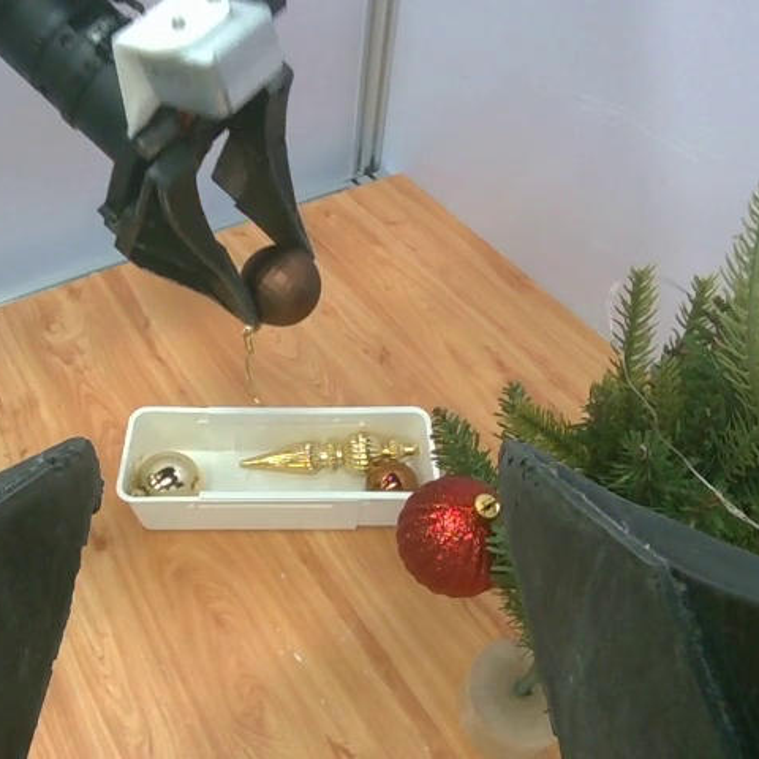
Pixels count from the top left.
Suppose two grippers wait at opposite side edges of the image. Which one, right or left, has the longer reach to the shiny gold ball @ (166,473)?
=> right
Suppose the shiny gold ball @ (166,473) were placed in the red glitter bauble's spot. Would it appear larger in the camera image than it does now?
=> yes
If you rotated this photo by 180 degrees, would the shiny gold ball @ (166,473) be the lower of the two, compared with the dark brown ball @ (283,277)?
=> no
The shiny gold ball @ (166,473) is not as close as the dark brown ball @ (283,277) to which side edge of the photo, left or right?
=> right
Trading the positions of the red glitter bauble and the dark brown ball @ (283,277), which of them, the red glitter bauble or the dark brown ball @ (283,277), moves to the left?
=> the red glitter bauble
